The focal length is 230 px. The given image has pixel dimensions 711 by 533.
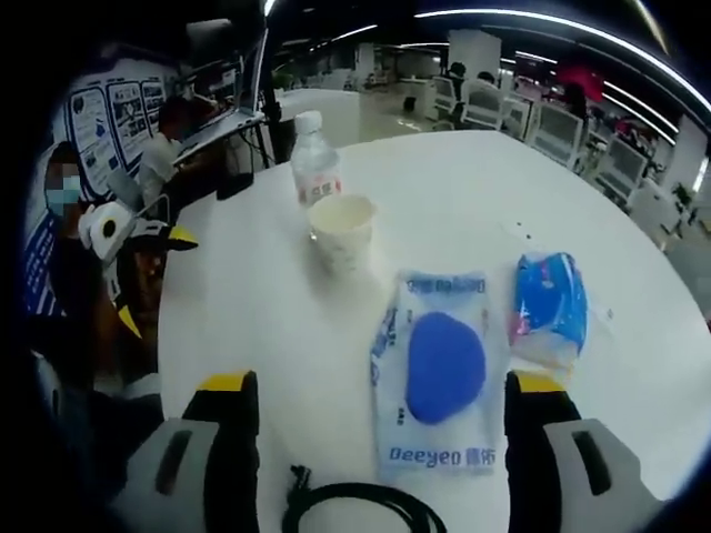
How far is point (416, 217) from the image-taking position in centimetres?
36.4

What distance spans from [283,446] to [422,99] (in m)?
4.52

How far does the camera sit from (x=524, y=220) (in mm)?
373

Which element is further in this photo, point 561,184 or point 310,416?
point 561,184

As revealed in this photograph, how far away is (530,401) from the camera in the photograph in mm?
66

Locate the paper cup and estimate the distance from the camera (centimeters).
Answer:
[340,231], 22.5 centimeters

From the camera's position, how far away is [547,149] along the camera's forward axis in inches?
64.18

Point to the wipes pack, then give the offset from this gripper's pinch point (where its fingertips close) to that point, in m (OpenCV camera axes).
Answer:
[439, 372], offset (0.042, 0.038, 0.067)

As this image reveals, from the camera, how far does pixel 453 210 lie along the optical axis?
14.97 inches

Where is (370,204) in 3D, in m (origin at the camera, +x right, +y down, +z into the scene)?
(-0.011, -0.070, 0.244)

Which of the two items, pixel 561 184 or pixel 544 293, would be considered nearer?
pixel 544 293

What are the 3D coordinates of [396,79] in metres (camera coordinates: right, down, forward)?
(0.333, -4.145, 3.844)

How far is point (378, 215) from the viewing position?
1.200 feet

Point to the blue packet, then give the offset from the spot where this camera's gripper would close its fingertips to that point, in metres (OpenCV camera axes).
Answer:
(549, 309), offset (0.164, -0.015, 0.069)

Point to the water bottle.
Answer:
(314,173)

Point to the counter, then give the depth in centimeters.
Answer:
(444, 211), 37.7 centimeters

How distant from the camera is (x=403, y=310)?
0.803 ft

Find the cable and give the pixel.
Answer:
(358, 490)

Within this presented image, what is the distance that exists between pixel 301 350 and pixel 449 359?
14.8 centimetres

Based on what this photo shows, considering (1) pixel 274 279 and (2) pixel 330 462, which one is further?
(1) pixel 274 279

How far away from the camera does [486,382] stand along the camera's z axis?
0.601 feet

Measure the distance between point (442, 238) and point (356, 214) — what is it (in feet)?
0.48

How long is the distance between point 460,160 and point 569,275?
1.415 ft
